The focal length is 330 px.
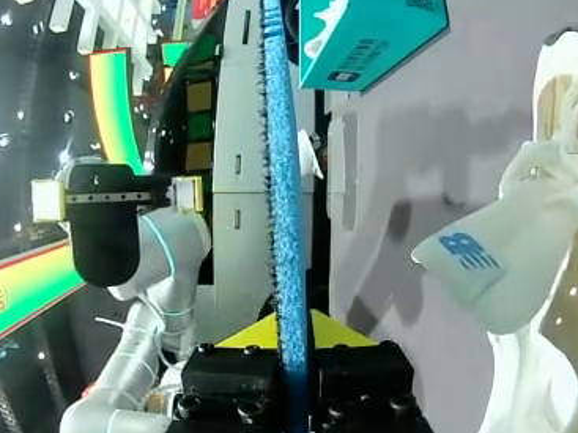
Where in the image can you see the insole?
[284,192]

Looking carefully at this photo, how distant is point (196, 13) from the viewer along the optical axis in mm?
5775

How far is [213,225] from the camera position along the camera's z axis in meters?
2.62

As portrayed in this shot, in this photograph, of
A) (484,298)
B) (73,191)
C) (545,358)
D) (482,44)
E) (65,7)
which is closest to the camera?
(484,298)

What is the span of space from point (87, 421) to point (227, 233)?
7.522 feet

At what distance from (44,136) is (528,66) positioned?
7087mm

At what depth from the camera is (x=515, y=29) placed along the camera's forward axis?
0.23m

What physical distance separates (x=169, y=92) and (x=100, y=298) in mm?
5335

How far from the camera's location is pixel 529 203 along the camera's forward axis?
0.13 m

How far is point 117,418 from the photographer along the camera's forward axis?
0.38 meters

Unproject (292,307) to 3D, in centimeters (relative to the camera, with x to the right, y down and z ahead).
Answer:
(0.1, 2.4, 8.6)

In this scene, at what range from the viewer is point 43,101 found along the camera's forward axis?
4.89 m

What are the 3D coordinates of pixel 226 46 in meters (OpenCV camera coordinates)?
(-0.532, -1.399, 2.478)

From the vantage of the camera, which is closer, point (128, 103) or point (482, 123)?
point (482, 123)

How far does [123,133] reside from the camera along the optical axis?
19.758 feet

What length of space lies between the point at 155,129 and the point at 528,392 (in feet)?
9.32

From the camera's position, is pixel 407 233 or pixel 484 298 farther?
pixel 407 233

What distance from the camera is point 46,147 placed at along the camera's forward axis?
5.16 metres
